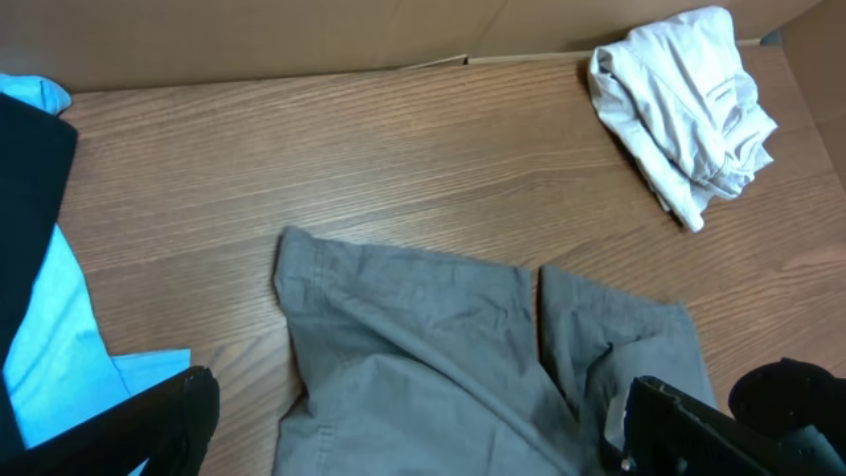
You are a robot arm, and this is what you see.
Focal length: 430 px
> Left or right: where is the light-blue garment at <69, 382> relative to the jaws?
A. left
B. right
A.
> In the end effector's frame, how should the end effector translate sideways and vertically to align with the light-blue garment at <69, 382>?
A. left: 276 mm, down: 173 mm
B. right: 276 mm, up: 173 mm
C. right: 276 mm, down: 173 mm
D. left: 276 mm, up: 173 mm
A.
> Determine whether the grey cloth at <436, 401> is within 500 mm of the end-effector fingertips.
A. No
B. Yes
B.
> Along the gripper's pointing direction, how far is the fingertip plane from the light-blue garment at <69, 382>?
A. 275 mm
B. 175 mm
B.
